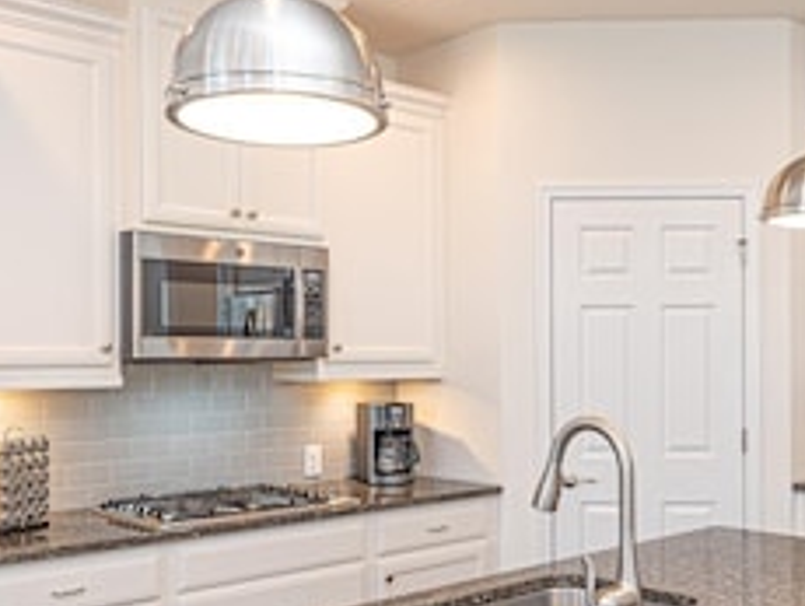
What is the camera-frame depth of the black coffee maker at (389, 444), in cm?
412.5
